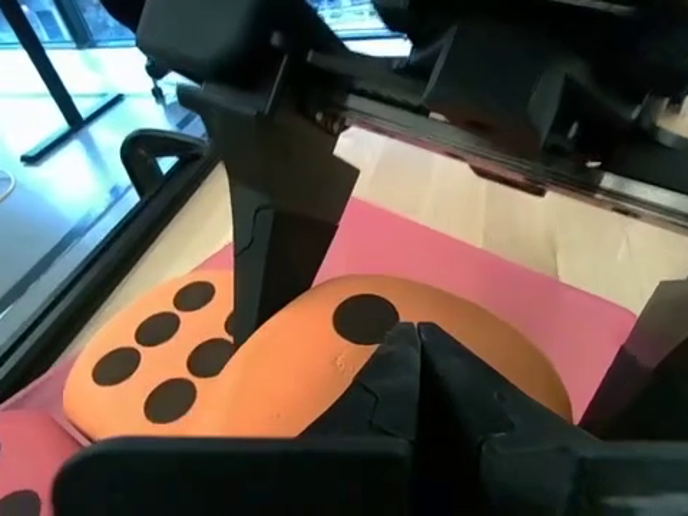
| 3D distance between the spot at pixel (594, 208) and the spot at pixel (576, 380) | 13.8 centimeters |
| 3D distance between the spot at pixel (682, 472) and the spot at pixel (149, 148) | 44.8 centimeters |
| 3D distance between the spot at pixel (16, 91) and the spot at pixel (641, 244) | 340.8 centimeters |
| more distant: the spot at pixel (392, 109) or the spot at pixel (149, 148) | the spot at pixel (149, 148) |
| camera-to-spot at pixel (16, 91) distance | 278.6 centimeters |
